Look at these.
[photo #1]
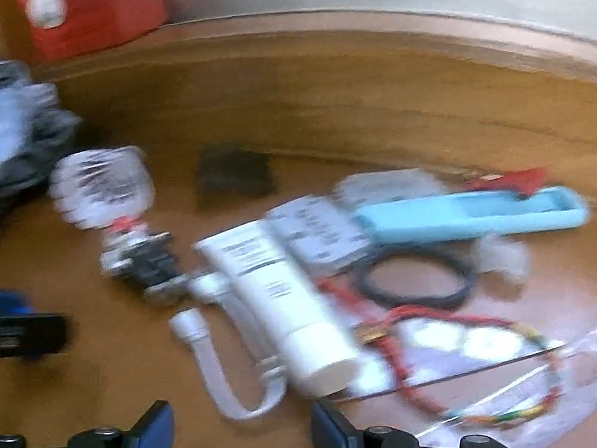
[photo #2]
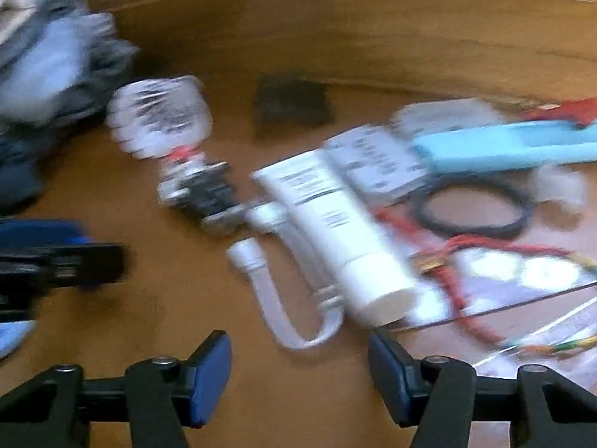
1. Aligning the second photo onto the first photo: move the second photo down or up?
down
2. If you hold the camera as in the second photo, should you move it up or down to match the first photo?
up
